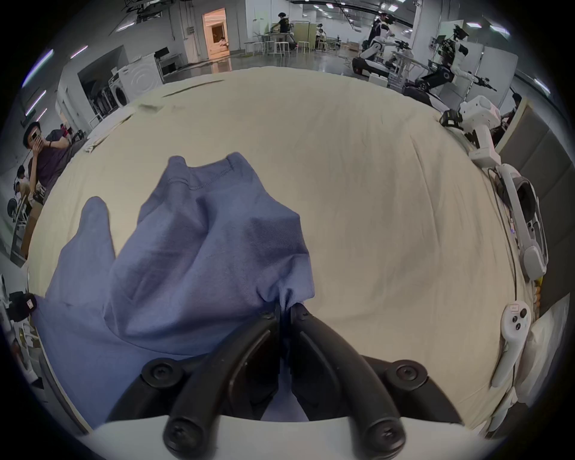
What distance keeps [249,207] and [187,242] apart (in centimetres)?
5.8

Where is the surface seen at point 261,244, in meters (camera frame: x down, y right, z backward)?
(0.010, -0.019, -0.121)

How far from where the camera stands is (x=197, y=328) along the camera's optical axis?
0.330ft

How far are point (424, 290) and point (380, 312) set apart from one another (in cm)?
5.2

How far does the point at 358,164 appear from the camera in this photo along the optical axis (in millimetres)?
176

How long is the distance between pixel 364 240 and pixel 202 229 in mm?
135

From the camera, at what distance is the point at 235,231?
0.120 metres

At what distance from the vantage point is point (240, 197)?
13.8 cm

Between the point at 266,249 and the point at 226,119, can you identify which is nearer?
the point at 266,249

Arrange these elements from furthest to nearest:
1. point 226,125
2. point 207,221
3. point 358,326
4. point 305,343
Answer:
point 226,125
point 207,221
point 358,326
point 305,343

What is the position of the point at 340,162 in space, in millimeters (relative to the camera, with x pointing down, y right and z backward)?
(-77, 59, -176)

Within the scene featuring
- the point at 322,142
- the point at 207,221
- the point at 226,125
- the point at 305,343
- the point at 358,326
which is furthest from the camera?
the point at 226,125

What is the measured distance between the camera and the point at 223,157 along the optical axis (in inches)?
7.02

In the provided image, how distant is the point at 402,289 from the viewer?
116 mm

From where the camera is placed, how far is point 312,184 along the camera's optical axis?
0.524ft

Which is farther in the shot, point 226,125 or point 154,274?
point 226,125

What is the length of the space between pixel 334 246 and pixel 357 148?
140mm

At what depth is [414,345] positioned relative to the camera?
0.307 ft

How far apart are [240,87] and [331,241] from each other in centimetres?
41.9

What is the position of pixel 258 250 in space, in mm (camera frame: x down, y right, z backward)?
(14, -21, -120)

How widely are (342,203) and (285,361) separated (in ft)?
0.445

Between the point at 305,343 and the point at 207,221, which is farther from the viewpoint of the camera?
the point at 207,221

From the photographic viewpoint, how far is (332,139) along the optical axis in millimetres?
196
